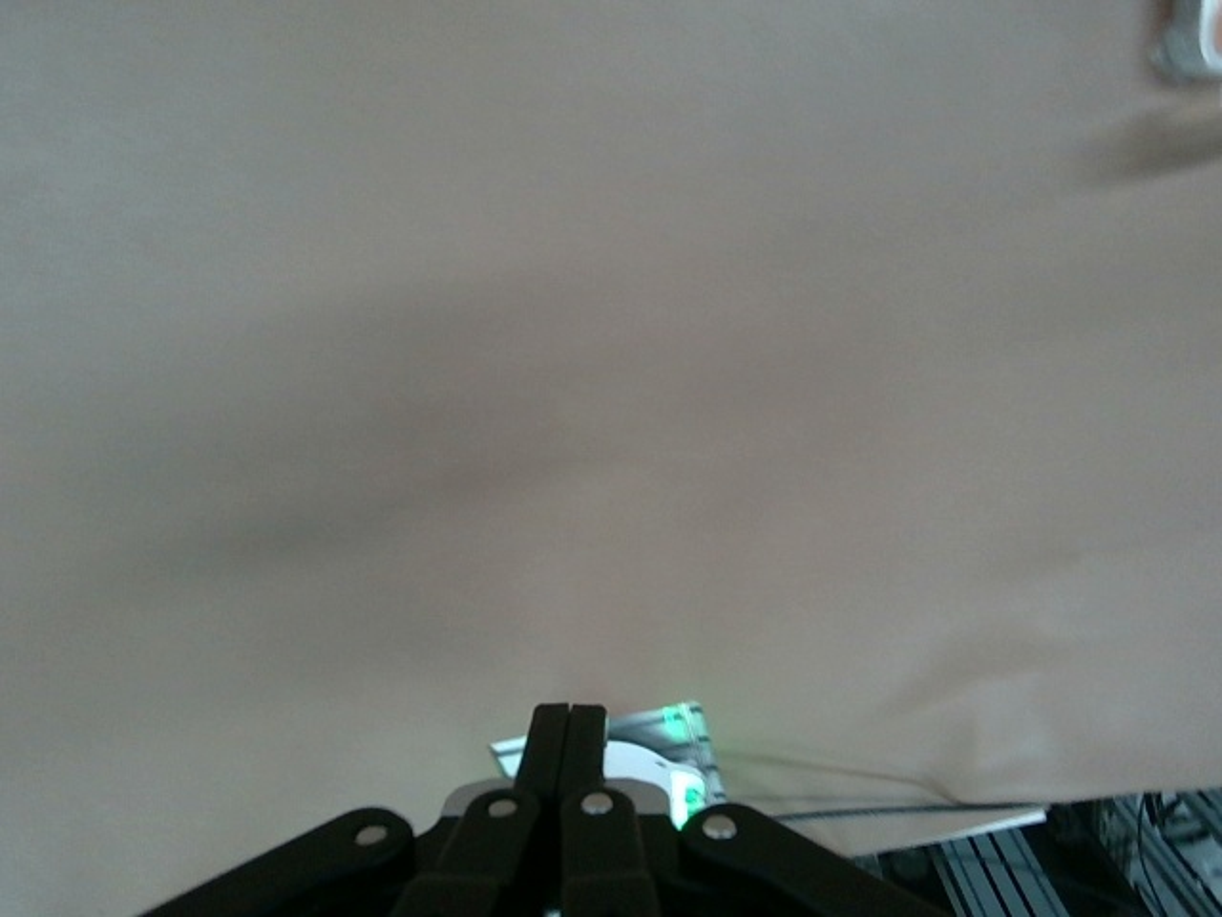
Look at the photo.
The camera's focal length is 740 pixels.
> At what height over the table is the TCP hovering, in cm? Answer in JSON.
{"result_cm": 37.2}
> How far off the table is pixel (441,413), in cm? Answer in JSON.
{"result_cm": 0.0}
